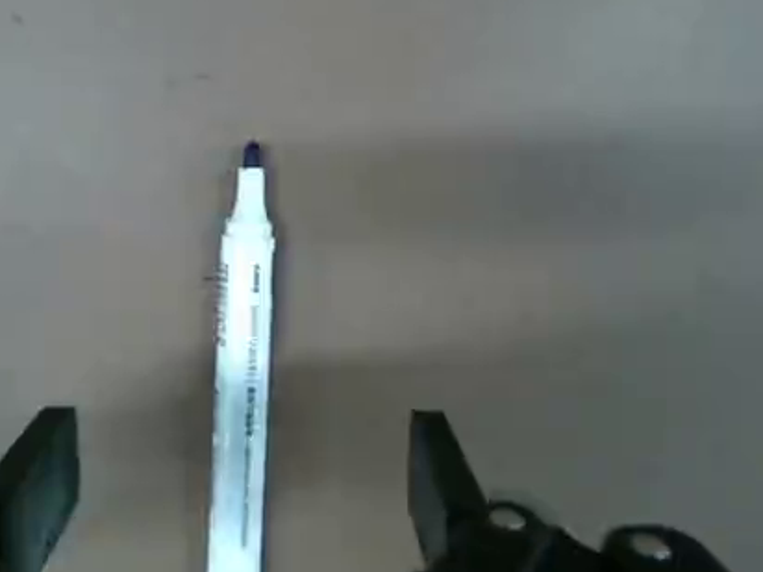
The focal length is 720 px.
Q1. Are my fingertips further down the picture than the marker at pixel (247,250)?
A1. Yes.

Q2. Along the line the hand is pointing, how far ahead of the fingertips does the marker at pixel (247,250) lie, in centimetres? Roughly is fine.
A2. The marker is 5 centimetres ahead.

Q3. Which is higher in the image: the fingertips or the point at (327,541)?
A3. In the image, the fingertips appear higher than the point at (327,541).

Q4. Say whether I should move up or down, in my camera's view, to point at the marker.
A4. Go up.

